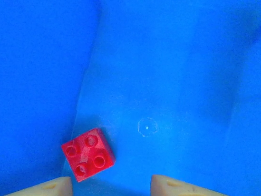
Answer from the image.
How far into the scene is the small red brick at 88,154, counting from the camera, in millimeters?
143 millimeters
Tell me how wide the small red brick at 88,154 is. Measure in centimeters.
3.5 centimeters
